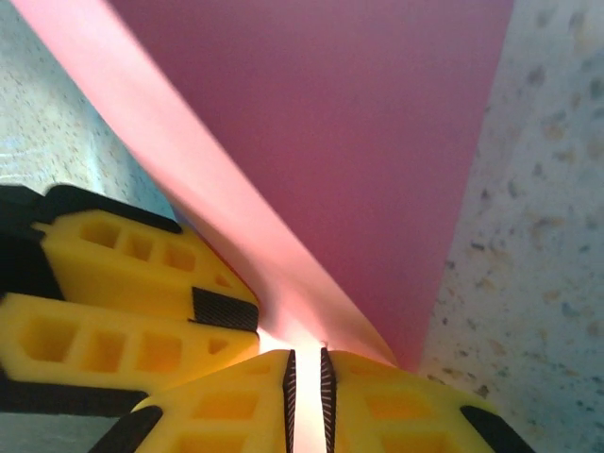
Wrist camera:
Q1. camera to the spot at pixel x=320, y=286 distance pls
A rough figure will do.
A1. 8 cm

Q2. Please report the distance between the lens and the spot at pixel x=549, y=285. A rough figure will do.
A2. 6 cm

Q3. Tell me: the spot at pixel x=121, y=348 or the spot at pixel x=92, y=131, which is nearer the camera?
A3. the spot at pixel x=121, y=348

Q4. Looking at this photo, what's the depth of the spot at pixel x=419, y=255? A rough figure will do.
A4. 7 cm

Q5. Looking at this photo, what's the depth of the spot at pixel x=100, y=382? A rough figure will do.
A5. 8 cm

